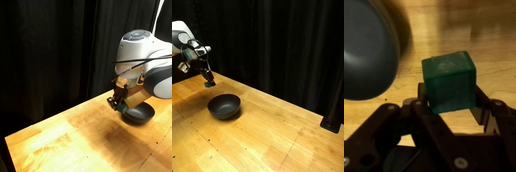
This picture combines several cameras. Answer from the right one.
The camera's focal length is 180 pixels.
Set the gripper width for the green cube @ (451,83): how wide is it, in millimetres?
39
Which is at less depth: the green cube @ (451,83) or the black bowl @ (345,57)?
green cube
